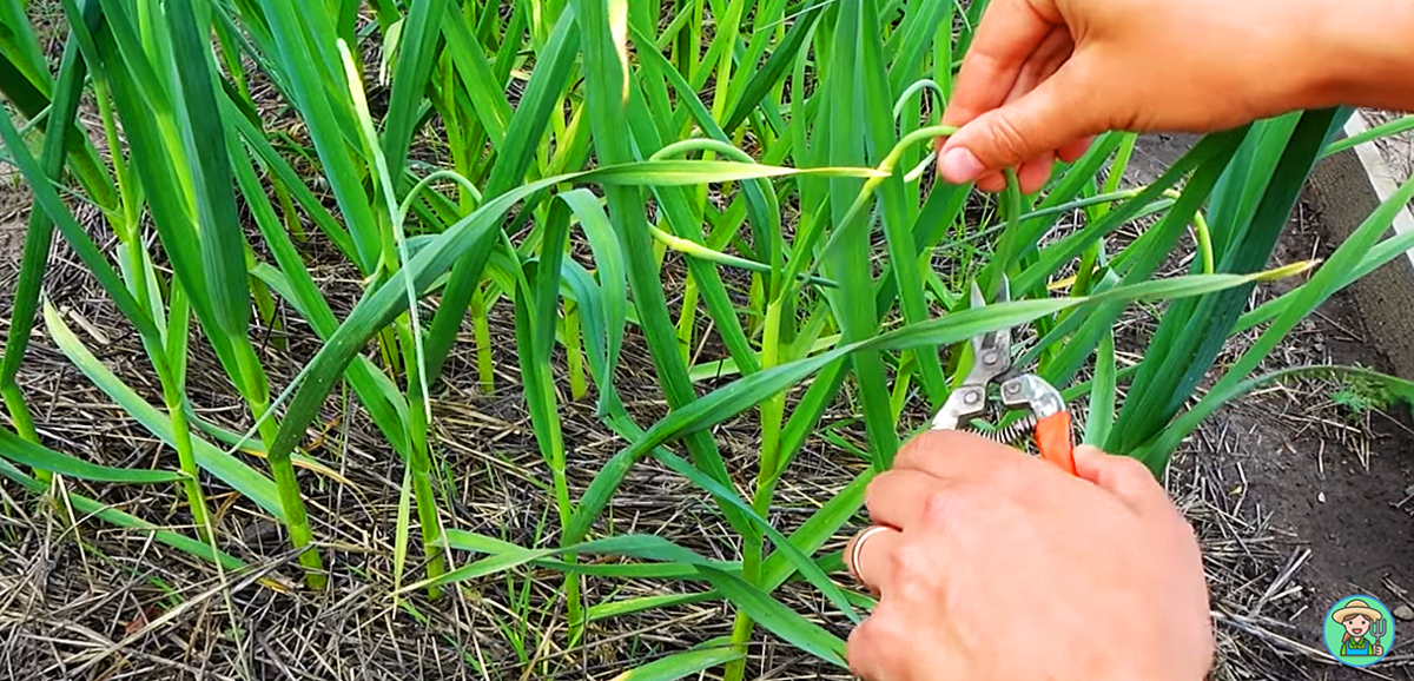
Determine whether the pruning shears at pixel <1011, 396> is wider than 2 centimetres.
Answer:
yes
